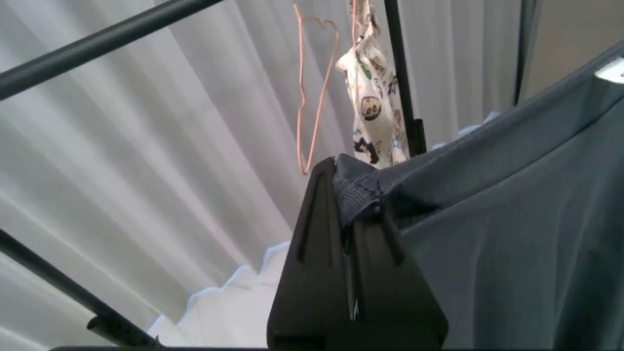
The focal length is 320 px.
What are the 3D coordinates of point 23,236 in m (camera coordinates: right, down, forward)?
(-0.937, 0.198, 1.042)

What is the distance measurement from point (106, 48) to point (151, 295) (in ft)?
3.907

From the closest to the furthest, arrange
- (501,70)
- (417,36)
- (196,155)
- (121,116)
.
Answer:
1. (121,116)
2. (196,155)
3. (417,36)
4. (501,70)

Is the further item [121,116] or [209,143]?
[209,143]

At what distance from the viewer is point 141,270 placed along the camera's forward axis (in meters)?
1.279

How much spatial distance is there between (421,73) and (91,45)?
4.468 ft

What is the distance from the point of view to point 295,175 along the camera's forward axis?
1.403 meters

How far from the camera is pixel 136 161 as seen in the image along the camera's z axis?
1.093 meters

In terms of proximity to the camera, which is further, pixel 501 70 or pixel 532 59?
pixel 501 70

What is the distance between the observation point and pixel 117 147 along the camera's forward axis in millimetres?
1046

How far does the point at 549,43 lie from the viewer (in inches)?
50.79

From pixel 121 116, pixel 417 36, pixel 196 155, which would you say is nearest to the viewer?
pixel 121 116

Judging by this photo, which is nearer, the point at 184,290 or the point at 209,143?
the point at 209,143

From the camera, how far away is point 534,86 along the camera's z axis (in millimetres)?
1419

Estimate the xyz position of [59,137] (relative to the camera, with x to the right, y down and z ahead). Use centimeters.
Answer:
(-76.0, -11.8, 96.8)

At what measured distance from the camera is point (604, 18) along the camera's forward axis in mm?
1112

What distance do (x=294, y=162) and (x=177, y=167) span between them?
18.05 inches

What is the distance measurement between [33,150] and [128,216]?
357mm

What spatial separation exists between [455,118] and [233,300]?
4.737 ft

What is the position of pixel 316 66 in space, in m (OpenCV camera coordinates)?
(0.031, -0.416, 1.207)

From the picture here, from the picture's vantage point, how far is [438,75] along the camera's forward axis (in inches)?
59.24

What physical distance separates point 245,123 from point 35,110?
24.43 inches

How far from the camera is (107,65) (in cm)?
92.6
